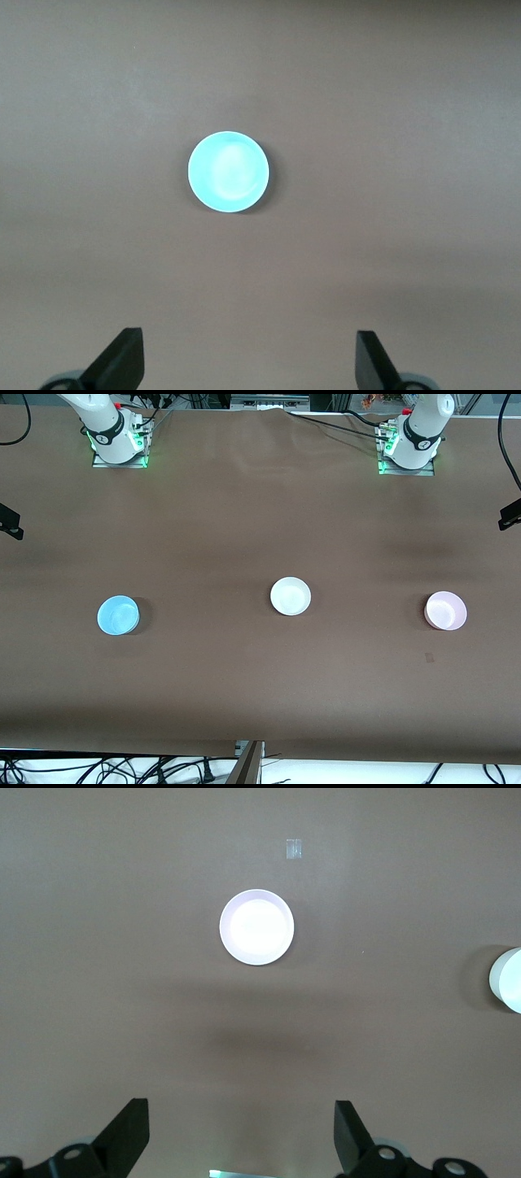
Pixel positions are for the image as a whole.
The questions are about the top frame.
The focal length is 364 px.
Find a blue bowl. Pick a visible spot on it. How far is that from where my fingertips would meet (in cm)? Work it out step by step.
Where the fingertips would meet: at (252, 339), depth ~ 16.4 cm
Blue bowl: at (230, 171), depth ~ 57.7 cm
Ahead = object depth - fingertip depth = 57.7 - 16.4 = 41.3 cm
Right of the fingertips ~ -6.4 cm
Down from the fingertips ~ -11.6 cm
Total distance = sqrt(ahead**2 + right**2 + down**2) = sqrt(41.3**2 + (-6.4)**2 + (-11.6)**2) = 43.4 cm
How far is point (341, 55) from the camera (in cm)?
55.2
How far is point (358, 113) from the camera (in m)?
0.564
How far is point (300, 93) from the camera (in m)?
0.562
